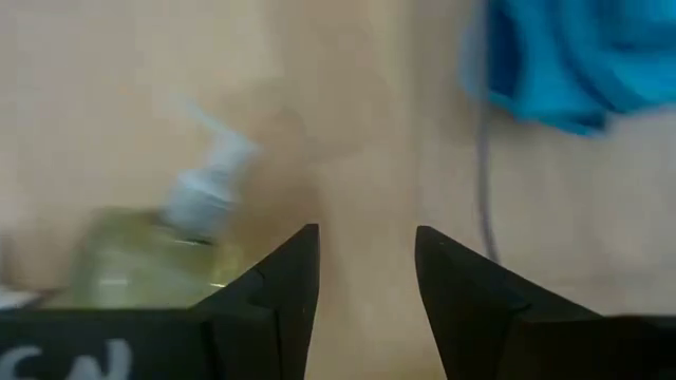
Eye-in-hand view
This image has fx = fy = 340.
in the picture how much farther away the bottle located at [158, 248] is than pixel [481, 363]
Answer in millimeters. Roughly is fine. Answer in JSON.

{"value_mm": 101}

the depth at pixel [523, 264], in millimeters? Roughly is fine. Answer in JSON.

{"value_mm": 190}

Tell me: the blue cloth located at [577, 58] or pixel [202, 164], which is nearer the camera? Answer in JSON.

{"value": "blue cloth located at [577, 58]"}

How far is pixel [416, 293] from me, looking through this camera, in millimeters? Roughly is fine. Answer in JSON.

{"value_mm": 184}

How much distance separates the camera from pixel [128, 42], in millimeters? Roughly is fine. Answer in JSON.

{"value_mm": 173}

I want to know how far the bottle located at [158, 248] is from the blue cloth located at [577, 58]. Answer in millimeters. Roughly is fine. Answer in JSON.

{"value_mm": 209}

